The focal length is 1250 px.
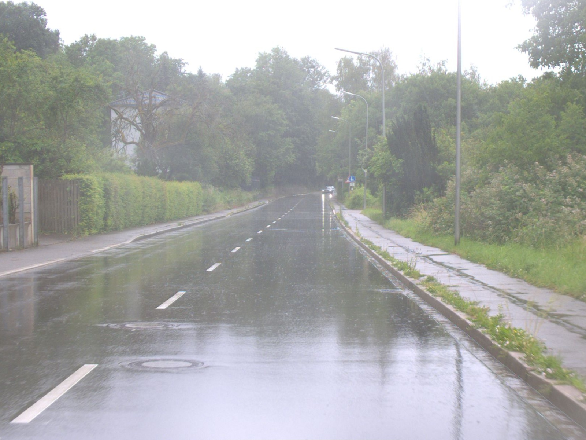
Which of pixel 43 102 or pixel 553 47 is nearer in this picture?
pixel 553 47

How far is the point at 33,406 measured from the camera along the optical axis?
30.3 feet

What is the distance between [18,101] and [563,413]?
126 ft

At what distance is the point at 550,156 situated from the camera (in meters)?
32.3

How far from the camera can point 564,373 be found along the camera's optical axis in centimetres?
971

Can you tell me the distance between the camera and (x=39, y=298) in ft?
122

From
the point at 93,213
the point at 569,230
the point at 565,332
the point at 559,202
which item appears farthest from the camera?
the point at 93,213

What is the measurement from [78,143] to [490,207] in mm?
17865

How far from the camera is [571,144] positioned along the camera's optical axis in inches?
1267

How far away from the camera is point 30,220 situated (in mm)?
37127

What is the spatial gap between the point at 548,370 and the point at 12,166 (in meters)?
28.6

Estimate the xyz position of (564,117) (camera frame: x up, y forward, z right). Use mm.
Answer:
(3164, 38945, 8431)

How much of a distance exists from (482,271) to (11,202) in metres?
16.8

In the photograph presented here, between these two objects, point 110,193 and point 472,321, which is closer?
point 472,321

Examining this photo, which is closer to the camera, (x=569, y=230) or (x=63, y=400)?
(x=63, y=400)

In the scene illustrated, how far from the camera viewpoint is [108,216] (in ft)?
148

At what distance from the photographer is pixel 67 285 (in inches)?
1759

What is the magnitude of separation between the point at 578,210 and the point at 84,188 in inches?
813

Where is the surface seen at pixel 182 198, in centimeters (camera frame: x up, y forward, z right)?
(113, 6832, -603)

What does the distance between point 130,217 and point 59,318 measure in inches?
273

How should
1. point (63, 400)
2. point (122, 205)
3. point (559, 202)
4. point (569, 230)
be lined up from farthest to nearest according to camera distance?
1. point (122, 205)
2. point (559, 202)
3. point (569, 230)
4. point (63, 400)

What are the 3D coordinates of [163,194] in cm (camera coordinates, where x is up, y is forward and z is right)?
(120, 6034, -621)

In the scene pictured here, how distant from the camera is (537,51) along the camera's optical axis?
39347 mm
